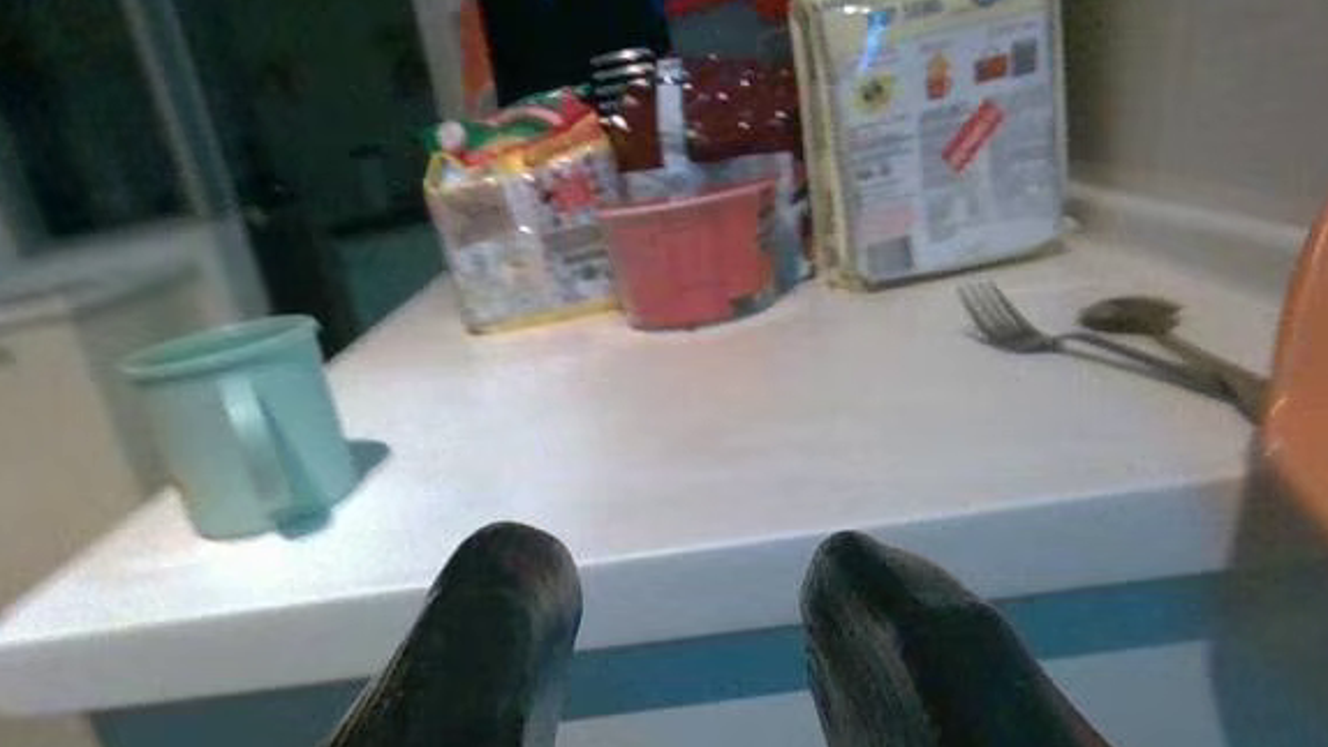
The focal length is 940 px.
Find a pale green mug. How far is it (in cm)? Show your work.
Location: (241, 405)
Edges: (163, 453), (333, 406)
Apparent size = √((333 - 163)² + (453 - 406)²) = 176 px
Physical size ≈ 7.4 cm
Depth = focal length · physical size / apparent size = 940 · 7.4 / 176 = 39.5 cm
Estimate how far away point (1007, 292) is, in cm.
53.3
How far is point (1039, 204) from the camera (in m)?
0.590
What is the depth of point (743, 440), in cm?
40.1
